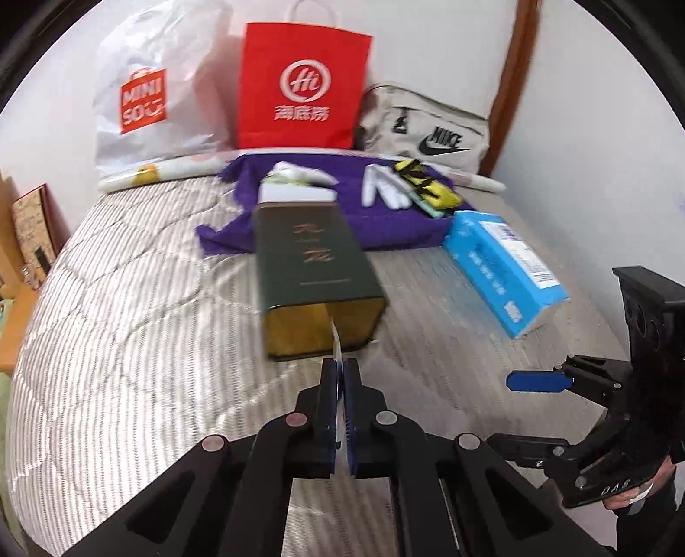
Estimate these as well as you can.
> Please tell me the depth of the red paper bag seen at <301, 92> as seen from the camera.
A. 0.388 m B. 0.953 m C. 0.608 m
A.
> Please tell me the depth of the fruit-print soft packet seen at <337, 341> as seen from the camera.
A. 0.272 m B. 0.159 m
B.
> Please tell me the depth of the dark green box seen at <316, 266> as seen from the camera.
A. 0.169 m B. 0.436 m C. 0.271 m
A.
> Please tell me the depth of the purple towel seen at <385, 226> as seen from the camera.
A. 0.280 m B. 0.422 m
A.
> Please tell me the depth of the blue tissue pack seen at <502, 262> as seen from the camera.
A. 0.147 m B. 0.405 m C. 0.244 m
C.
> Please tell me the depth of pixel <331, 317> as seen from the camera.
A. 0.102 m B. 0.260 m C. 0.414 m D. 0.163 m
D.
